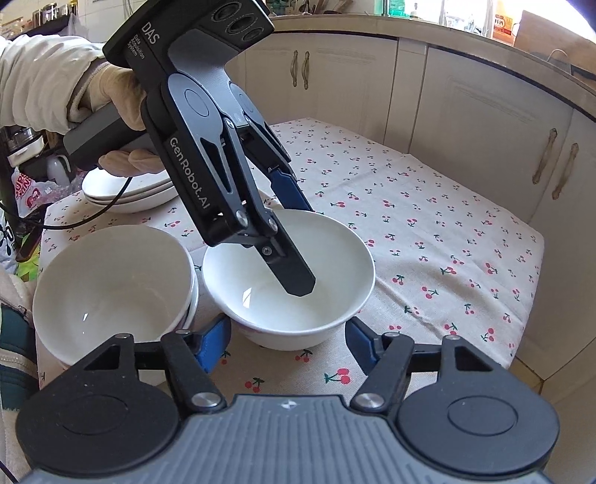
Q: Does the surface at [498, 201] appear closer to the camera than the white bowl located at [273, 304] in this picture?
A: no
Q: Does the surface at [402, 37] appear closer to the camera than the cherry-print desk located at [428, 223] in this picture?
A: no
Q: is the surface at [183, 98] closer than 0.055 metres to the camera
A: no
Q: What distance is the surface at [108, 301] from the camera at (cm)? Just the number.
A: 17.7
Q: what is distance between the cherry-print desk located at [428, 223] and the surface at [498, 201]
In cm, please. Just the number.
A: 42.1
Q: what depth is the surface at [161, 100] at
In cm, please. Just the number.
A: 9.5
